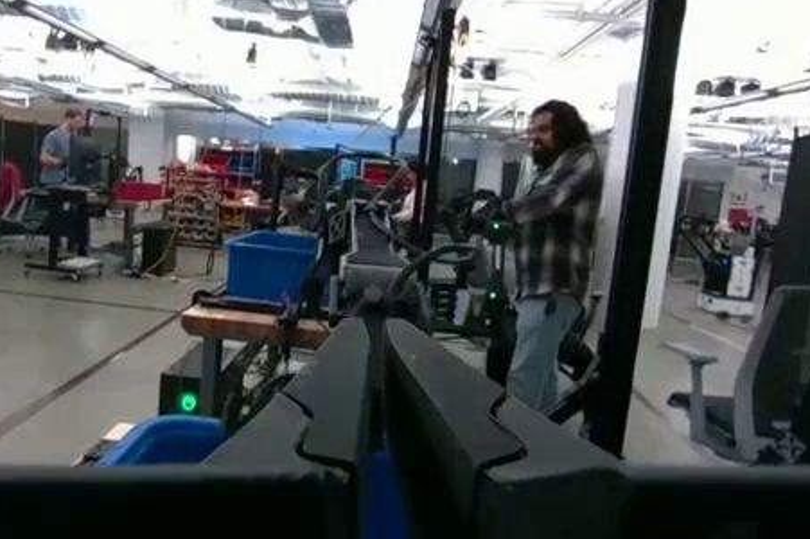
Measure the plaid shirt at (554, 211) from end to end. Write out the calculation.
Actual size ≈ 51.5 cm
Endpoints: (554, 160), (554, 291)
Size in pixels = 291 - 160 = 131 px
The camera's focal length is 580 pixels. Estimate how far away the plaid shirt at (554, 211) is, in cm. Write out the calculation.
Depth = focal length · actual size / size in pixels = 580 · 51.5 / 131 = 228.0 cm
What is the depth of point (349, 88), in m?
5.72
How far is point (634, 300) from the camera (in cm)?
74.1
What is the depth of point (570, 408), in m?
0.79
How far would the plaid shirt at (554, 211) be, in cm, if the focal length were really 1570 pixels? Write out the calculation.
Depth = focal length · actual size / size in pixels = 1570 · 51.5 / 131 = 617.2 cm
